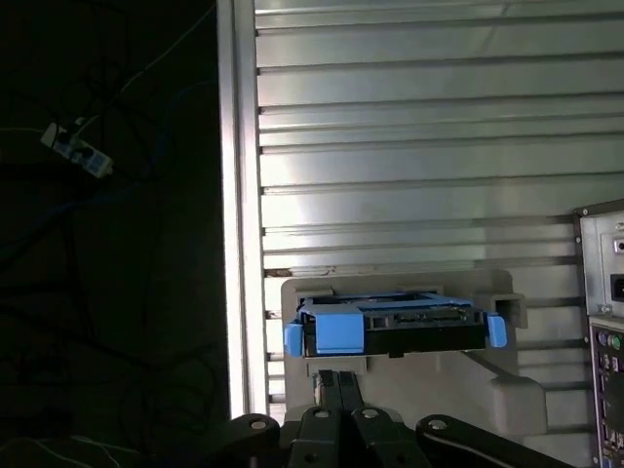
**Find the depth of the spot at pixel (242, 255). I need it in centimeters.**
It's about 37.6 cm away.

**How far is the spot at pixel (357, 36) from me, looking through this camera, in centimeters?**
38.2 cm or so.

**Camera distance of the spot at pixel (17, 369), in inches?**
Estimated at 47.0 in.

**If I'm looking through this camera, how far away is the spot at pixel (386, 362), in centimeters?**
Maybe 35.9 cm.

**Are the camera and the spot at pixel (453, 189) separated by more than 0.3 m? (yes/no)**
Yes.

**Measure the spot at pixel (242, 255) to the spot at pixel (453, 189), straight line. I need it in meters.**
That's roughly 0.216 m.

